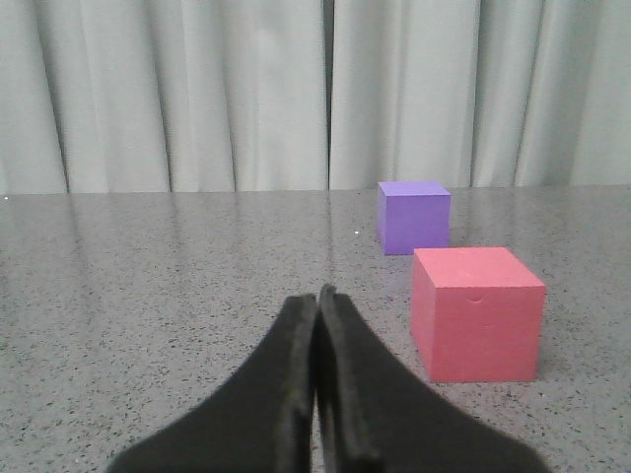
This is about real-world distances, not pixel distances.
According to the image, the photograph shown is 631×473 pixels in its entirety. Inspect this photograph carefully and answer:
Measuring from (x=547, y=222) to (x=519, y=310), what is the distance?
0.334 metres

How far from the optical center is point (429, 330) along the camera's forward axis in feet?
0.925

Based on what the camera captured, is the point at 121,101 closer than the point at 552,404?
No

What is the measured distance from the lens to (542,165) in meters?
0.723

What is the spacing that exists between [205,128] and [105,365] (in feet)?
1.506

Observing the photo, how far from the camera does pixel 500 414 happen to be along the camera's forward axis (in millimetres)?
252

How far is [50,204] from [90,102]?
6.13 inches

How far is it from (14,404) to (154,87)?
51.7cm

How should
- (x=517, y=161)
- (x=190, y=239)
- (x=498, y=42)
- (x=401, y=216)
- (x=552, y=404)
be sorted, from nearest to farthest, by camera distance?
(x=552, y=404)
(x=401, y=216)
(x=190, y=239)
(x=498, y=42)
(x=517, y=161)

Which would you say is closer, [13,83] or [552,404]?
[552,404]

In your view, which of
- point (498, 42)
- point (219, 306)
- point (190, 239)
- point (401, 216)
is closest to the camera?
point (219, 306)

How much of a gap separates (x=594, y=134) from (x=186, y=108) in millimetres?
598

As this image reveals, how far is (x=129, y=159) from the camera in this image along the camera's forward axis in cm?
72.3

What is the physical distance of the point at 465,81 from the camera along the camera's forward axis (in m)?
0.680

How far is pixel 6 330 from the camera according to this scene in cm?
35.0

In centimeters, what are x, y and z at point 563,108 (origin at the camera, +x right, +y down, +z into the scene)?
(35.6, -15.3, 70.3)

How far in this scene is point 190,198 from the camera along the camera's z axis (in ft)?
2.319

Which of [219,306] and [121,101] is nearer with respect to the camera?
[219,306]

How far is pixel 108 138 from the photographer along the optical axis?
2.339ft

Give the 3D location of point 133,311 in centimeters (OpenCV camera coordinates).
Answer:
(-14.0, 7.4, 37.2)

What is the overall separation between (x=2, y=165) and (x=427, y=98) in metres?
0.632

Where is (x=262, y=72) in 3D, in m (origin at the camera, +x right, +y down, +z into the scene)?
(-0.076, -0.202, 0.689)

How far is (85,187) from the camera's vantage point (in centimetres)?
74.4
